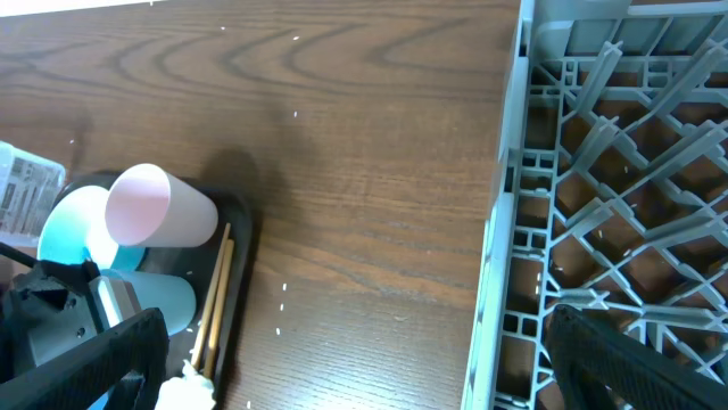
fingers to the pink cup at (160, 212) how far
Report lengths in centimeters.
30.9 cm.
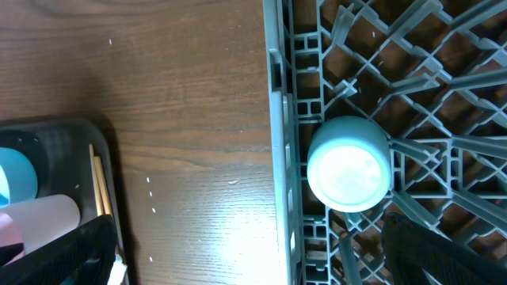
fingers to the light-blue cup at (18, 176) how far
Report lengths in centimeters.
40.2 cm.
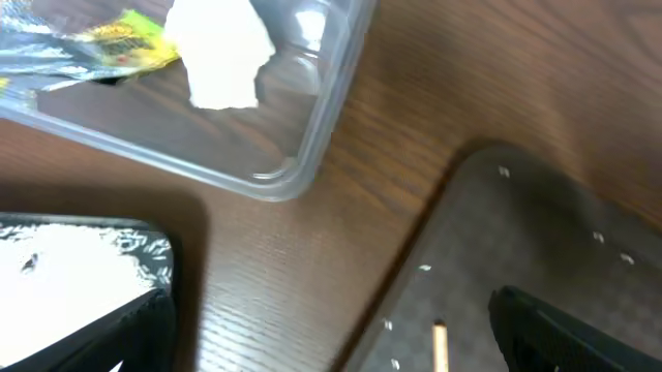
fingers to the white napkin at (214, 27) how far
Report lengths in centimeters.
20.4 cm.
